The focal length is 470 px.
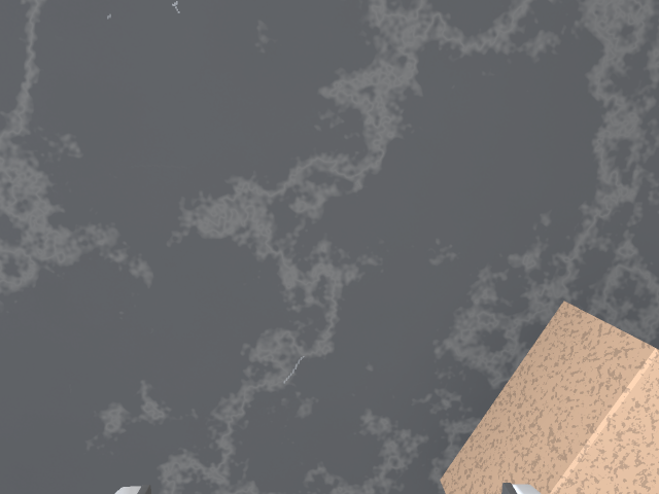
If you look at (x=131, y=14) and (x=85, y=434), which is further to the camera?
(x=85, y=434)

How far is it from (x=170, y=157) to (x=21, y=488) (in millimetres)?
132

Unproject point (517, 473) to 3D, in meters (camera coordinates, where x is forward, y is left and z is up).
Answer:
(0.143, -0.057, -0.069)

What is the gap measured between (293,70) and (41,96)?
81 mm

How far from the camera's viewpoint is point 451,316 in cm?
16.8

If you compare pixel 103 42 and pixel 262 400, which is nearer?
pixel 103 42

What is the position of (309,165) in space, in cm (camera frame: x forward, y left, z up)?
(15.7, 0.7, 2.7)

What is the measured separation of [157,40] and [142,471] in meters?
0.150

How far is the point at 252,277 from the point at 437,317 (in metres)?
0.066

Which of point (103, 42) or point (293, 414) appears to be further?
point (293, 414)

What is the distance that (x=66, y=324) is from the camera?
6.41 inches

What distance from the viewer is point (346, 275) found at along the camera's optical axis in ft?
0.537

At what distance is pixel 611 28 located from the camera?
154 millimetres

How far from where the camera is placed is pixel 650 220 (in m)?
0.165

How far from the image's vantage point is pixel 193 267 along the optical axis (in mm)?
161

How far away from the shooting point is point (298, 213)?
0.160 metres

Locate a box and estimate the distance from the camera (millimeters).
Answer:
(569, 417), 136 millimeters

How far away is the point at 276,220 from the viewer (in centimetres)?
16.0
